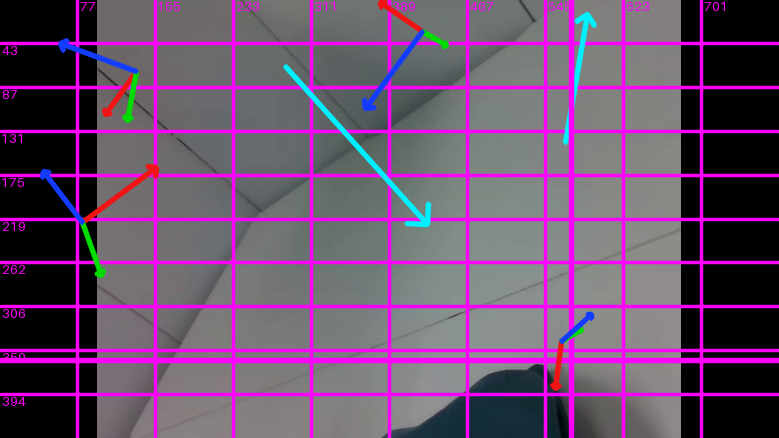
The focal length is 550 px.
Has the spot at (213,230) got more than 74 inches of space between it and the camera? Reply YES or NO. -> NO
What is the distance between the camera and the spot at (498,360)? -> approximately 18.0 inches
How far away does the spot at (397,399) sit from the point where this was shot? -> approximately 20.2 inches
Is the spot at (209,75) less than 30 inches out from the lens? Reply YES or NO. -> NO
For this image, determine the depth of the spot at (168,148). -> approximately 48.3 inches
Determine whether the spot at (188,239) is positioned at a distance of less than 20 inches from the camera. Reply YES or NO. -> NO
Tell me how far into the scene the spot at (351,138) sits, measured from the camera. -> approximately 44.2 inches
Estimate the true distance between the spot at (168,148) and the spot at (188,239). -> approximately 8.2 inches
